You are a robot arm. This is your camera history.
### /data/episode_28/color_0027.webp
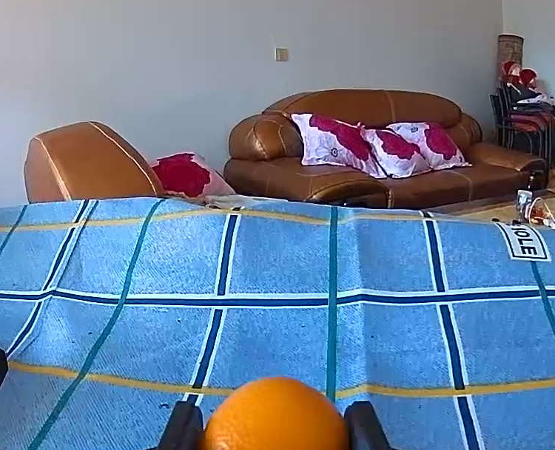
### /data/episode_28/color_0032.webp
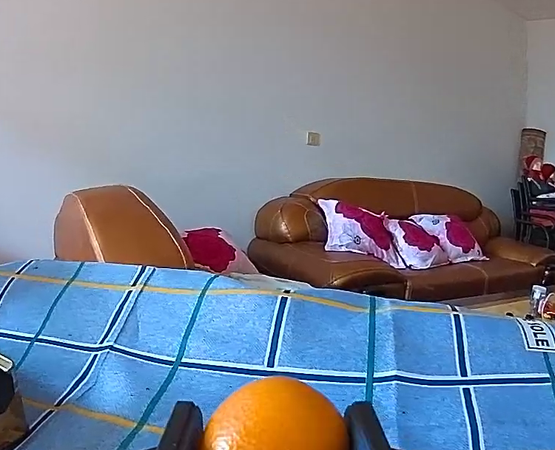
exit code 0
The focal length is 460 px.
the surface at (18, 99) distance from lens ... 2.15 meters
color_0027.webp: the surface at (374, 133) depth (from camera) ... 2.59 meters
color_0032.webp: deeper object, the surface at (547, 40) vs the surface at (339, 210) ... the surface at (547, 40)
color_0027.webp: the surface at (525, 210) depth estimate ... 1.54 meters
